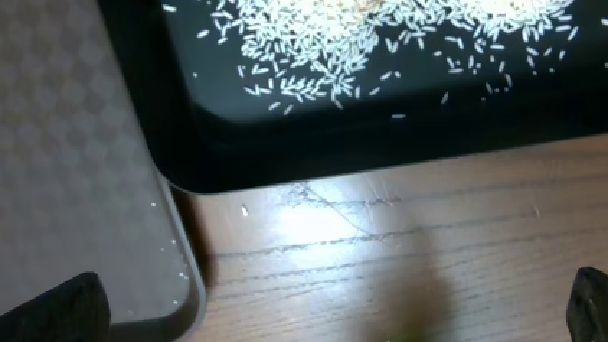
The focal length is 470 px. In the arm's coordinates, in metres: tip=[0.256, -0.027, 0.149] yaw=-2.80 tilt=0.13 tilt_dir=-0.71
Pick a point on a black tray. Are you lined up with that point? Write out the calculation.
Black tray: at (225, 145)
Where the gripper would land: (350, 112)
Error right in the image ≈ -0.069 m
Error up in the image ≈ -0.020 m
Image right, in the arm's axes = (cos(yaw), sin(yaw)) = (cos(-2.80), sin(-2.80)) = (-0.942, -0.335)
Image up, in the arm's axes = (-sin(yaw), cos(yaw)) = (0.335, -0.942)
Move = error right * image right + error up * image up = -0.069 * (-0.942, -0.335) + (-0.020) * (0.335, -0.942) = (0.058, 0.042) m
Target = tip + move = (0.256, -0.027) + (0.058, 0.042) = (0.314, 0.015) m
Distance to move = sqrt(0.058^2 + 0.042^2) = 0.072 m
Lined up (within 0.02 m)? 0.072 >= 0.02, so no
